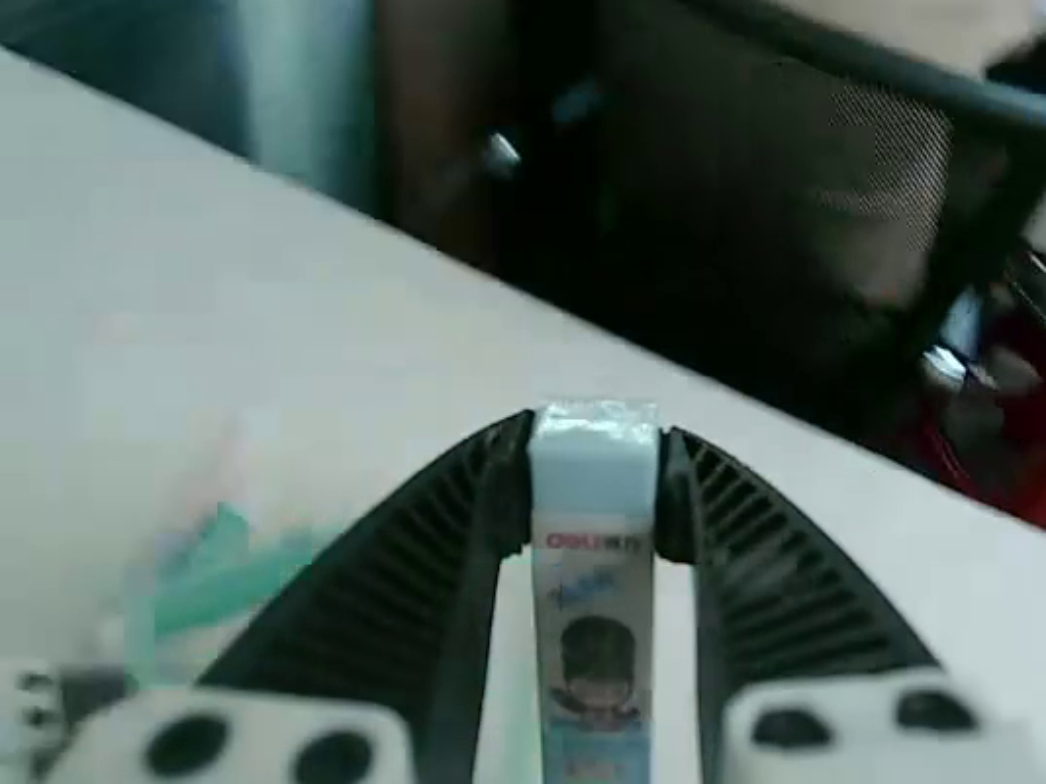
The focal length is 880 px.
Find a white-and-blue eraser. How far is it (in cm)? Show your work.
Pixel: (590, 579)
Endpoints: (533, 592), (653, 592)
Size in pixels = 653 - 533 = 120 px
Real size ≈ 1.9 cm
Distance = focal length × real size / size in pixels = 880 × 1.9 / 120 = 13.9 cm
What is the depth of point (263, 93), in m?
1.081
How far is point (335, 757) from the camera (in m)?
0.075
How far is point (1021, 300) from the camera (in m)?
1.362
